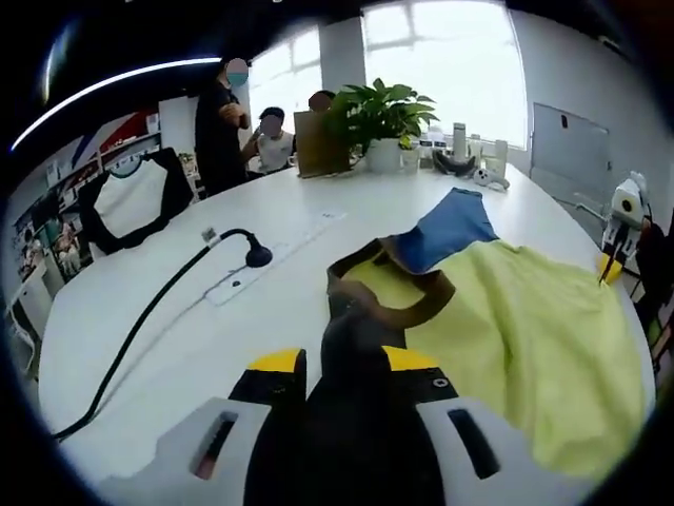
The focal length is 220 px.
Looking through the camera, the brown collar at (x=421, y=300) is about 17.4 centimetres away.
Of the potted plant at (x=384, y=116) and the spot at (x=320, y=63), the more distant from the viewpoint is the spot at (x=320, y=63).
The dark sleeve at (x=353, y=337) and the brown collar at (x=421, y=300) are 7.2 centimetres apart.
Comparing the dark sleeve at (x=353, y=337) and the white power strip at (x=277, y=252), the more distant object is the white power strip.
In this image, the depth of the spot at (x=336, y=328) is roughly 14.5 centimetres.
